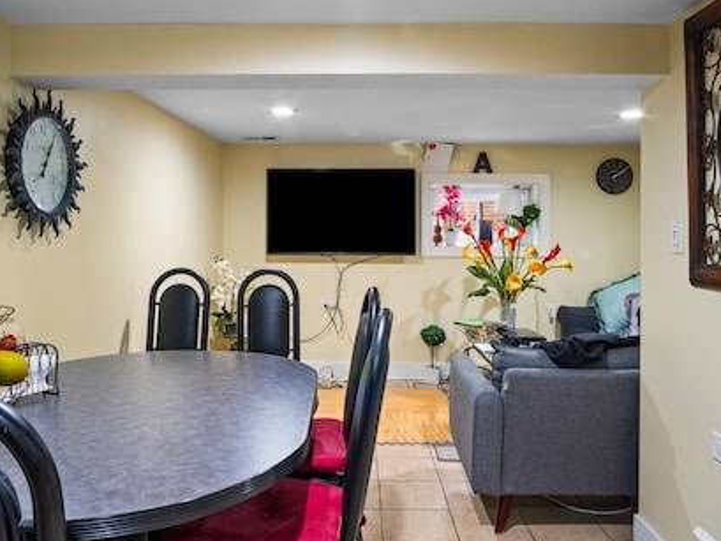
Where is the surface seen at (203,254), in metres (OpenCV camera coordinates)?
(-1.35, -0.15, 4.76)

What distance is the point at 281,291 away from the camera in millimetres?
2927

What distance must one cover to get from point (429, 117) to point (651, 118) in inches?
72.5

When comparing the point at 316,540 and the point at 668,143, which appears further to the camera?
the point at 668,143

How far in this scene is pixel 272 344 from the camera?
288 centimetres

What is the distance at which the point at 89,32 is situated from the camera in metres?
2.20

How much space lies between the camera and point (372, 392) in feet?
4.32

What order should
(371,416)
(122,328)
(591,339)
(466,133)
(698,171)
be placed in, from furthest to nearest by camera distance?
(466,133)
(122,328)
(591,339)
(698,171)
(371,416)

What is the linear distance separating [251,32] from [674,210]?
6.00ft

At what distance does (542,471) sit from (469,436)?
13.5 inches

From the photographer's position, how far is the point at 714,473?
6.33 ft

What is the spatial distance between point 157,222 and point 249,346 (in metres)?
1.34

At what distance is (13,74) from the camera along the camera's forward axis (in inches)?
86.6

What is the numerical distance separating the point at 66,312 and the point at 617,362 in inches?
103

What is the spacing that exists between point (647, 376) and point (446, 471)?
4.32 ft

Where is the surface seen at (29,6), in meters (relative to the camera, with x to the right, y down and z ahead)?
(-1.25, -1.00, 2.01)

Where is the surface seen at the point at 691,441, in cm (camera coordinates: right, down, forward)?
(122, 62, 206)

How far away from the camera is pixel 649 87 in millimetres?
2296

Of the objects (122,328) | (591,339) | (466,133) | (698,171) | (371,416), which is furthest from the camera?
(466,133)

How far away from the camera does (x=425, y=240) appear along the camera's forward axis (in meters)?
5.25

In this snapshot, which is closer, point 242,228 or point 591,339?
point 591,339

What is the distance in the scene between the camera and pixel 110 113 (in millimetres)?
2971

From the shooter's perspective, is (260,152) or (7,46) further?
(260,152)
